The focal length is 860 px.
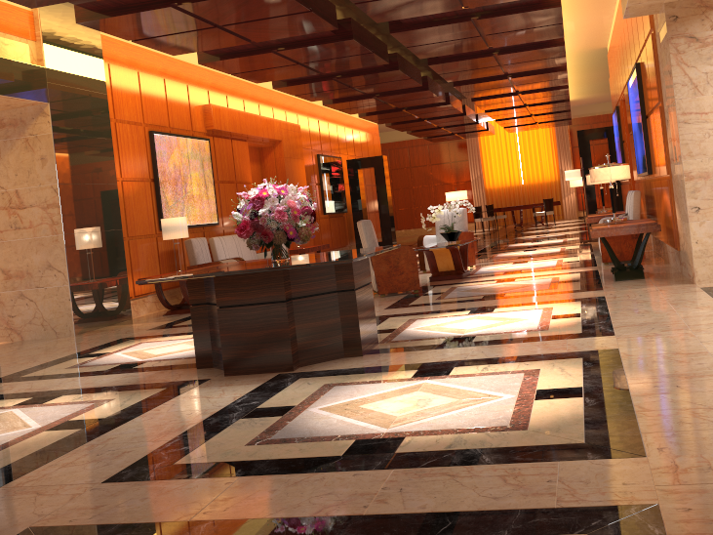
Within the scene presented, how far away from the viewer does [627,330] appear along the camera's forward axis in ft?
20.1

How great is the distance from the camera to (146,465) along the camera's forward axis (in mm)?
4082

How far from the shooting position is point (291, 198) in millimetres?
6608

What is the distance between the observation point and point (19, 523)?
3448 millimetres

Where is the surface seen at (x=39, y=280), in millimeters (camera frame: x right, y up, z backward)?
(-3731, -146, -10380)

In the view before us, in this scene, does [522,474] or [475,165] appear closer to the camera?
[522,474]

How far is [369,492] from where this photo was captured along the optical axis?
10.8 ft

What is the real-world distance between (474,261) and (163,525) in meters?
10.8

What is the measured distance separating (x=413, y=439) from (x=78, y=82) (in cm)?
837

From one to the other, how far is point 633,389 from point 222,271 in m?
2.94

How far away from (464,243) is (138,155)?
473 cm

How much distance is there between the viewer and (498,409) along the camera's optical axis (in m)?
4.30

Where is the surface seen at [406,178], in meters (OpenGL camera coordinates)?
(1.96, 3.51, -33.79)

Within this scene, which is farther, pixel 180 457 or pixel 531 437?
pixel 180 457

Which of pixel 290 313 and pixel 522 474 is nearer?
pixel 522 474

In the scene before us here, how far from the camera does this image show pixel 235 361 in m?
6.21

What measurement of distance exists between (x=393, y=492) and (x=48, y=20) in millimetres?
8817

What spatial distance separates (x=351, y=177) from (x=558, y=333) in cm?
1639

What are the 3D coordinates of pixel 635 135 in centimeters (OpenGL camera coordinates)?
(408, 193, -1240)

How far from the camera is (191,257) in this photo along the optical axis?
1267 cm

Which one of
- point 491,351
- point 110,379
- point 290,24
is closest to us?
point 491,351

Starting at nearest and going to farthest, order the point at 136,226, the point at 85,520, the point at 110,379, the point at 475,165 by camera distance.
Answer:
the point at 85,520 → the point at 110,379 → the point at 136,226 → the point at 475,165

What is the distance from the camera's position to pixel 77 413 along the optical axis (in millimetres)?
5536
